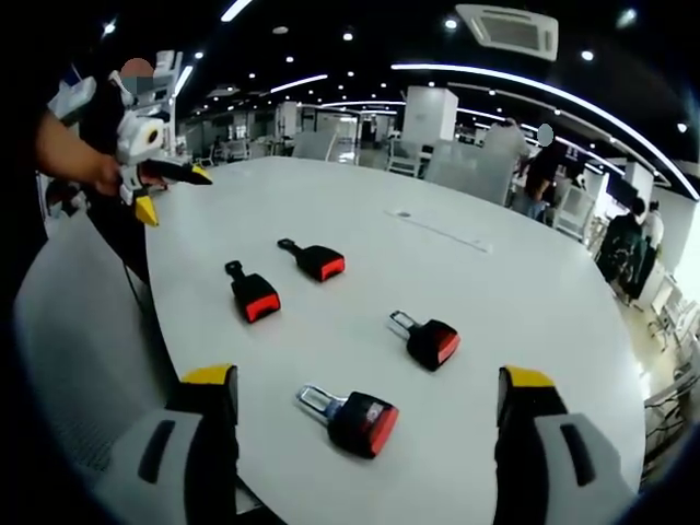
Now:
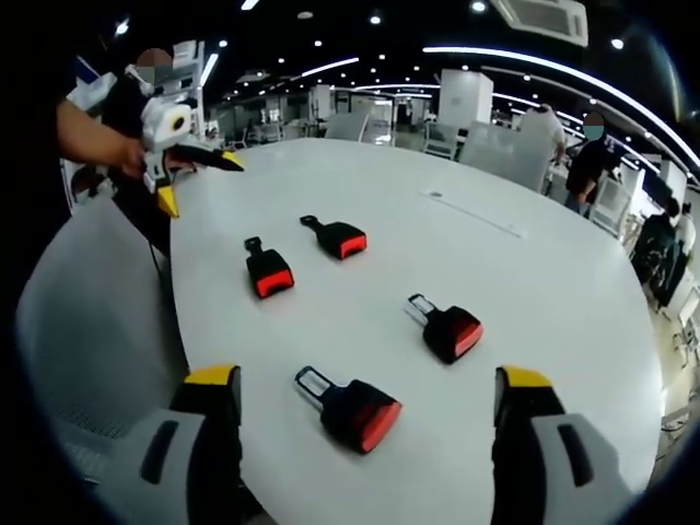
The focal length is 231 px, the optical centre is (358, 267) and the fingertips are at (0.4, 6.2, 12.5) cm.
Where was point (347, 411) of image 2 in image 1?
[352, 421]
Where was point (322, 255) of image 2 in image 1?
[302, 277]
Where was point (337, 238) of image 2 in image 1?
[317, 262]
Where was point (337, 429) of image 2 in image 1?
[344, 438]
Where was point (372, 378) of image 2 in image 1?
[367, 389]
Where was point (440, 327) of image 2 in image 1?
[421, 339]
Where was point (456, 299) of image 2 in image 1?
[431, 313]
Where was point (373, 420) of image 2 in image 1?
[376, 426]
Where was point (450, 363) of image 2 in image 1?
[433, 371]
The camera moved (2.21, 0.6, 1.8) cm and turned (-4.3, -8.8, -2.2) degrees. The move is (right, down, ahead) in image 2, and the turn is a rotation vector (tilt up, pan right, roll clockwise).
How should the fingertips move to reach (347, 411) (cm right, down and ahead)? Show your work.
Same point in image 1: (352, 421)
Lens distortion: noticeable, but triangulation still works here
Without the rotation = (352, 421) rotated by (4.3, 8.8, 2.2) degrees = (382, 398)
Parallax in x = 382 − 347 = 35 px
Pixels from centre = 382 − 358 = 24 px
Depth = (focal length × move right − pixels from centre × move ahead) ÷ parallax = (231 × 2.21 − 24 × 1.8) ÷ 35 = (510.51 − 43.2) ÷ 35 = 467.31 ÷ 35 = 13.4 cm
Right of the camera ≈ -0.7 cm
Down from the camera ≈ 9.7 cm
From the fingertips = (right, down, depth) − fingertips = (-0.7, 9.7, 13.4) − (0.4, 6.2, 12.5) = (-1.1, 3.5, 0.9) cm
Between the fingers? no
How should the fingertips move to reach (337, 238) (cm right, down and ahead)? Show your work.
Same point in image 1: (317, 262)
Lens distortion: small
Without the rotation = (317, 262) rotated by (4.3, 8.8, 2.2) degrees = (353, 244)
Parallax in x = 353 − 337 = 16 px
Pixels from centre = 353 − 358 = -5 px
Depth = (focal length × move right − pixels from centre × move ahead) ÷ parallax = (231 × 2.21 − (-5) × 1.8) ÷ 16 = (510.51 − (-9)) ÷ 16 = 519.51 ÷ 16 = 32.5 cm
Right of the camera = (x − centre x) × depth ÷ focal length = (337 − 358) × 32.5 ÷ 231 = -3.0 cm
Down from the camera = (y − centre y) × depth ÷ focal length = (238 − 267) × 32.5 ÷ 231 = -4.1 cm
From the fingertips = (right, down, depth) − fingertips = (-3.0, -4.1, 32.5) − (0.4, 6.2, 12.5) = (-3.4, -10.3, 20.0) cm
Between the fingers? no
